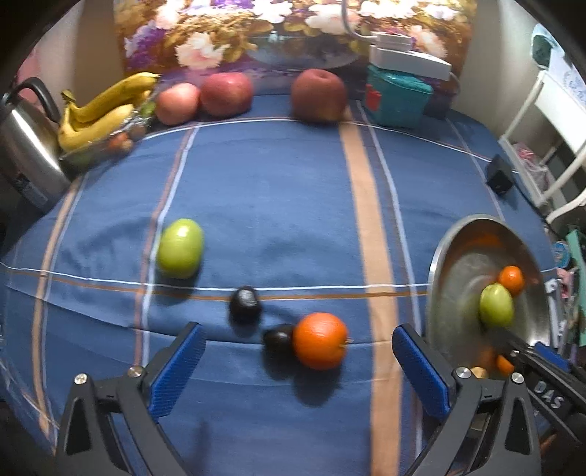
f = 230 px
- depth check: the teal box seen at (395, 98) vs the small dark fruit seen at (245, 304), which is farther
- the teal box
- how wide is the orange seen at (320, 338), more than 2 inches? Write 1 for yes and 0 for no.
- 0
